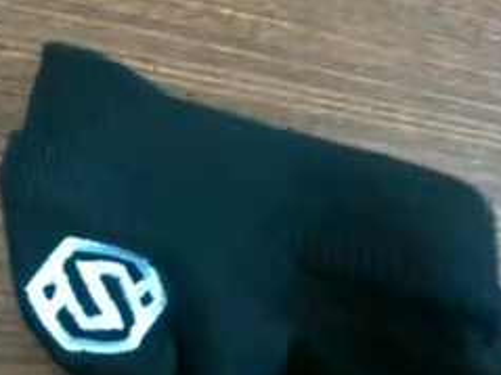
Q1. Tell me if the white logo would slide into a 1.8 inches opening without touching the sides. Reply YES or NO.
A1. YES

Q2. Guess how far the white logo is from the lens.
A2. 3.9 inches

